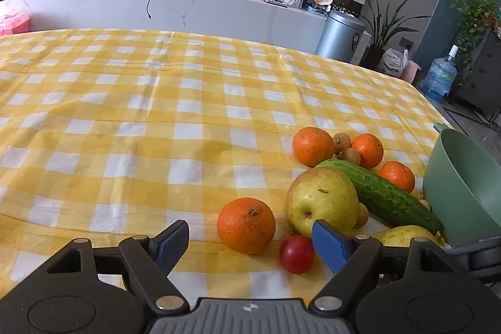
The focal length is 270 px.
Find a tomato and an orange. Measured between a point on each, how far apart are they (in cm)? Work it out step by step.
Tomato: at (296, 255), depth ≈ 19.2 cm
Orange: at (245, 225), depth ≈ 18.8 cm
Difference in the image plane ≈ 4.5 cm
Depth difference = 19.2 − 18.8 = 0.4 cm
Total distance = √(difference in the image plane² + depth difference²) = √(4.5² + 0.4²) = 4.5 cm
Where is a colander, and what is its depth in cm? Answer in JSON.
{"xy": [466, 193], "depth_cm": 20.8}
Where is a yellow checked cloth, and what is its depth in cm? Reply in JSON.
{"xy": [104, 121], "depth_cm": 26.8}
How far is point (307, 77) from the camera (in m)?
0.475
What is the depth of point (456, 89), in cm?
210.9
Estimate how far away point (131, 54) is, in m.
0.395
